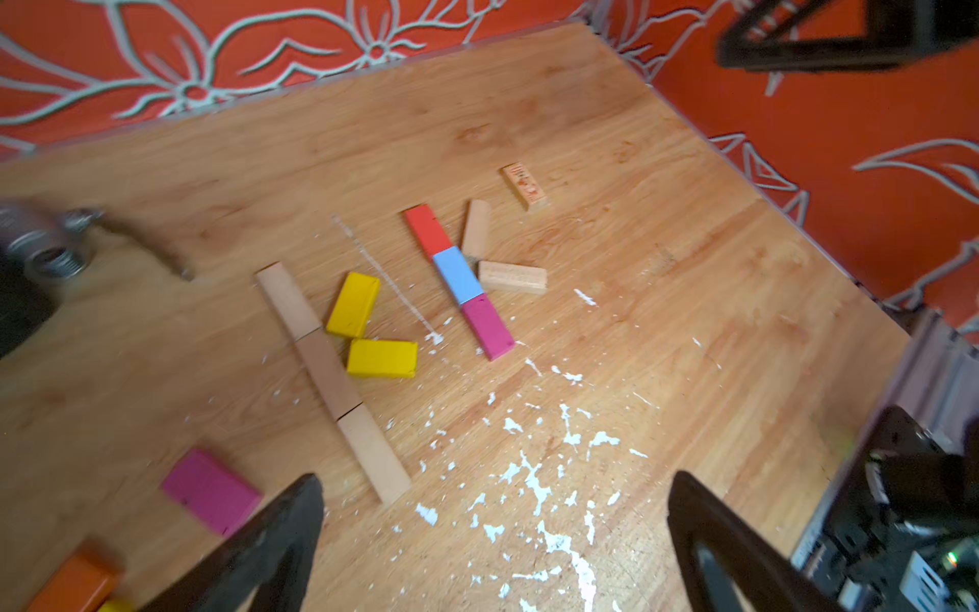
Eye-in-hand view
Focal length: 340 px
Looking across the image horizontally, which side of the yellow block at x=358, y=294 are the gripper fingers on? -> Right
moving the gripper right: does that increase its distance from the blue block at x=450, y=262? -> Yes
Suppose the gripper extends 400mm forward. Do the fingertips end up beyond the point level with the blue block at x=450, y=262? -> Yes
